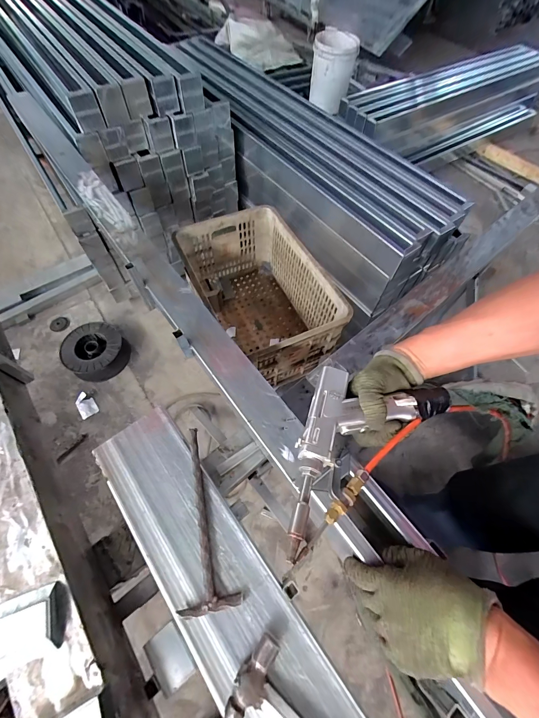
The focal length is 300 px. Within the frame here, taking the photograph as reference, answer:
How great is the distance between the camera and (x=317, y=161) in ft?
3.57

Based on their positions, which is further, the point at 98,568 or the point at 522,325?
the point at 98,568

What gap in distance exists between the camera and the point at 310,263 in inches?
34.86

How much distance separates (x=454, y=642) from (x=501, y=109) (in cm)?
288.3

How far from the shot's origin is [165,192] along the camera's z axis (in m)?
1.19

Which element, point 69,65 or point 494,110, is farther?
point 494,110

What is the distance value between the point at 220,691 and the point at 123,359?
1.19m

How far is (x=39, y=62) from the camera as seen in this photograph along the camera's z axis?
3.422 feet

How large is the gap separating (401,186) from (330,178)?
0.24 metres

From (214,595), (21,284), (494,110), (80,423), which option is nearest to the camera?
(214,595)

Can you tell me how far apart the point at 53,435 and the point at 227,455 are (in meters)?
0.99

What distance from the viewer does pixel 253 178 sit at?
53.79 inches

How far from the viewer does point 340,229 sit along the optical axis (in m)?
1.03

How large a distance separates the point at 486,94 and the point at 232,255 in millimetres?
1967

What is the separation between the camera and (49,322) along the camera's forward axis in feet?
4.75

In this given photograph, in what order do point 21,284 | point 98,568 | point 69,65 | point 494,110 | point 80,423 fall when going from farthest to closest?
1. point 494,110
2. point 21,284
3. point 80,423
4. point 69,65
5. point 98,568

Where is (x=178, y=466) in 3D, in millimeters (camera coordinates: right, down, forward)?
(-165, 196, 539)

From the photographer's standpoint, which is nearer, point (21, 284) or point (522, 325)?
point (522, 325)

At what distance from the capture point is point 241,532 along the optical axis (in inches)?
19.49

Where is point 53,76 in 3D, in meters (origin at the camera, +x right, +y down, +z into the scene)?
(-0.716, -0.936, 0.985)

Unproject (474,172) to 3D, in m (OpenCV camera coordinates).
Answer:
(1.424, -1.299, 2.068)

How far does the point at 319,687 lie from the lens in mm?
409

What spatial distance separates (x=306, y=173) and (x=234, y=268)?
16.69 inches
